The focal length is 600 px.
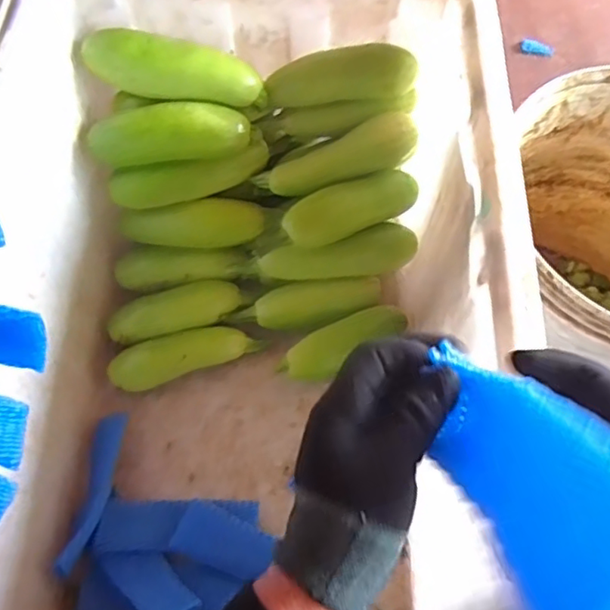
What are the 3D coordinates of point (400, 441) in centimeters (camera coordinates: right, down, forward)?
(4.4, 6.3, 27.6)

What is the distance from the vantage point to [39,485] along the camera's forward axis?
64.2 cm

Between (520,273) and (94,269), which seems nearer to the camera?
(520,273)

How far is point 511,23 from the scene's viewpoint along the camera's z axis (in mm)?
1092

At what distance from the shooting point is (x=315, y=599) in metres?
0.256

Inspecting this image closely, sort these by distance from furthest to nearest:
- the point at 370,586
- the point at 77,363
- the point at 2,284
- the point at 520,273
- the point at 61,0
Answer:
the point at 77,363 → the point at 61,0 → the point at 2,284 → the point at 520,273 → the point at 370,586

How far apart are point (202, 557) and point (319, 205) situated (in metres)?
0.425

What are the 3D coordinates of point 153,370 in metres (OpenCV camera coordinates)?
(-0.190, 0.083, 0.757)

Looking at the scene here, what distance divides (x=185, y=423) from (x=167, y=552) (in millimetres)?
157

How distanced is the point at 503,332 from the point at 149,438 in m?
0.488

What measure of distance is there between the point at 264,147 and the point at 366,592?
2.024 feet

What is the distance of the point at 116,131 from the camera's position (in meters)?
0.688

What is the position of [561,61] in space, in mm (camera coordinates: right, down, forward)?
(461, -438, 1077)

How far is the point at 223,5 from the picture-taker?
0.683 meters

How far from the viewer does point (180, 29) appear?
70.7 centimetres

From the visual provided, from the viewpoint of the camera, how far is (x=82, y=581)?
2.263 ft

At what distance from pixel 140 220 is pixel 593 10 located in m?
0.945

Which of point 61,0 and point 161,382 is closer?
point 61,0

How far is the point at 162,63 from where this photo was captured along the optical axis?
668mm

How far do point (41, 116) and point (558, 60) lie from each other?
888 mm

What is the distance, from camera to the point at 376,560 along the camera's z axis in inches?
10.31

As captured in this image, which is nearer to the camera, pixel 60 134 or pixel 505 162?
pixel 505 162

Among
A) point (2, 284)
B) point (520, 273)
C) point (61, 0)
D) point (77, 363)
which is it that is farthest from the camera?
point (77, 363)
